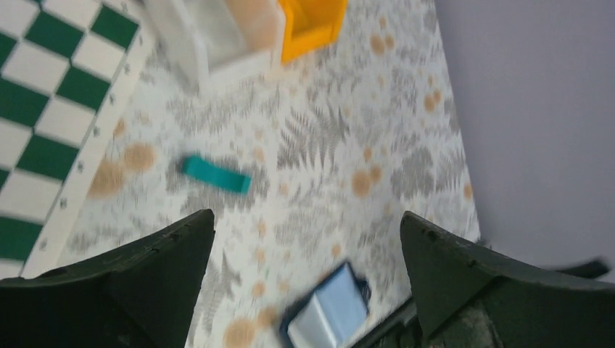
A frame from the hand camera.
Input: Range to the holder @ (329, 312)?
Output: 0.447m.
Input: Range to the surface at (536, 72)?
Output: 0.625m.
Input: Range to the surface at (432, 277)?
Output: 0.108m.
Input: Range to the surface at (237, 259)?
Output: 0.384m.
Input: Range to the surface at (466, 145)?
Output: 0.764m.
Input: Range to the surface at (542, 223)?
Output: 0.688m.
